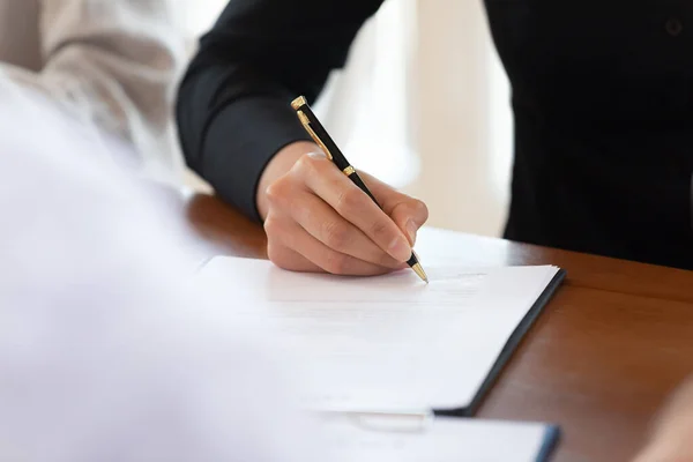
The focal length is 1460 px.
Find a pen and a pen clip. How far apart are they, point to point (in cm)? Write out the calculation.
Pen: pixel (340, 161), depth ≈ 85.1 cm
Pen clip: pixel (313, 133), depth ≈ 85.1 cm
Gap across the image ≈ 2.2 cm
Depth gap = 85.1 - 85.1 = 0.0 cm
Distance = √(gap across the image² + depth gap²) = √(2.2² + 0.0²) = 2.2 cm
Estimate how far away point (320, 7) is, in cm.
106.9
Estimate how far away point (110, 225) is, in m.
0.48
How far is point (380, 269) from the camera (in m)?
0.83
